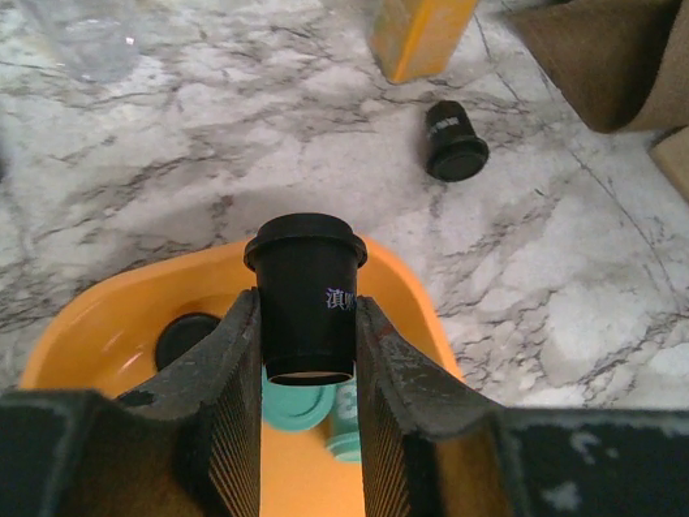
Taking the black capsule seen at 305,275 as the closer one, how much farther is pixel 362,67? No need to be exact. 195 millimeters
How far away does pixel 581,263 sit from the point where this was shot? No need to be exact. 311 millimeters
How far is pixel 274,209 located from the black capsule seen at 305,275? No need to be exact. 159 millimeters
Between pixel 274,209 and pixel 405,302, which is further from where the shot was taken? Pixel 274,209
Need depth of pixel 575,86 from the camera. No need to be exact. 352 millimeters
